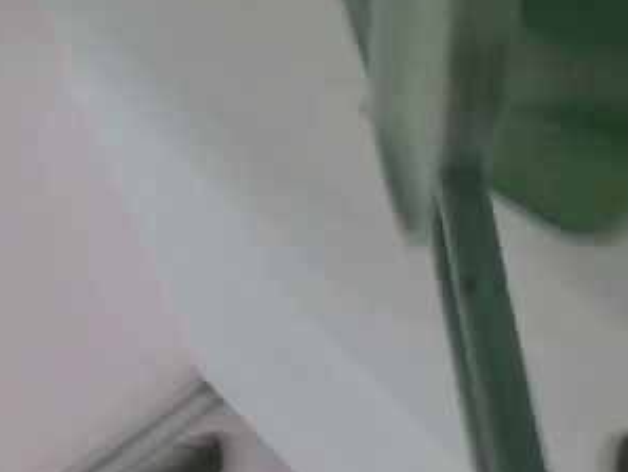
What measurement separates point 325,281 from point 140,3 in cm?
15.2

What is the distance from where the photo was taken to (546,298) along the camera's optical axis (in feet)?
0.854

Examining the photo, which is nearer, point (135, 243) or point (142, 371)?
point (135, 243)

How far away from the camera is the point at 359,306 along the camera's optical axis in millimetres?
398

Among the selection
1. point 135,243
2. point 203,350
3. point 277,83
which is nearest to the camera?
point 277,83

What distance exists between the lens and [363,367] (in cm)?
44.4

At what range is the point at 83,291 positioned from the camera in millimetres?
664

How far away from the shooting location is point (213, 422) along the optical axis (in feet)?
2.675

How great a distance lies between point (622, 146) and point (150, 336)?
605 mm

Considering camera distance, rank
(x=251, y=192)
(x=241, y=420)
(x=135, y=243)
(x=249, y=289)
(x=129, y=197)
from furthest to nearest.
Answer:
(x=241, y=420) > (x=135, y=243) > (x=129, y=197) > (x=249, y=289) > (x=251, y=192)

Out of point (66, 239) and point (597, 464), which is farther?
point (66, 239)

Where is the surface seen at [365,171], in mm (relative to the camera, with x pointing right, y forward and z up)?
(20, 311, 23)

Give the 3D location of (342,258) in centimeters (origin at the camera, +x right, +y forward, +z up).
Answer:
(1.4, 37.7, -1.1)

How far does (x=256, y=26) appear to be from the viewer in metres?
0.317

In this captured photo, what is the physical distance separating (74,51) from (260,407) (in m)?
0.331

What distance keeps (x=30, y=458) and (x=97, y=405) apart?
0.225ft

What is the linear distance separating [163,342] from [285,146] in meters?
0.443

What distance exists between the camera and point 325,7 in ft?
0.885

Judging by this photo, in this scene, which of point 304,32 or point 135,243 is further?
point 135,243

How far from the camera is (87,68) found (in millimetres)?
518

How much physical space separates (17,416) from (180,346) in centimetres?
15.2

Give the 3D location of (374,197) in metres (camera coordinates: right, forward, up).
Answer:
(0.024, 0.319, 0.014)

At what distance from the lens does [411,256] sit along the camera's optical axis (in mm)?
321
